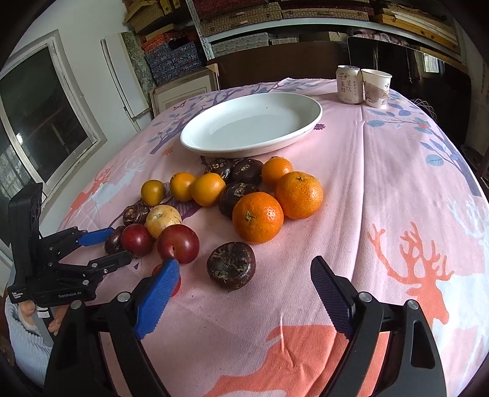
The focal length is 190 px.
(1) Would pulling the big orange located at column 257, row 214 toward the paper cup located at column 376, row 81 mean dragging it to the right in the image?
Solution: yes
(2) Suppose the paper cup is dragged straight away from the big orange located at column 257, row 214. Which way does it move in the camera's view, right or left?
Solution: right
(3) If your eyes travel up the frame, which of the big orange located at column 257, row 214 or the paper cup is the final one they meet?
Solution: the paper cup
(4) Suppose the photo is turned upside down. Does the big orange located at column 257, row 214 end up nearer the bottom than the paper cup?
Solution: no
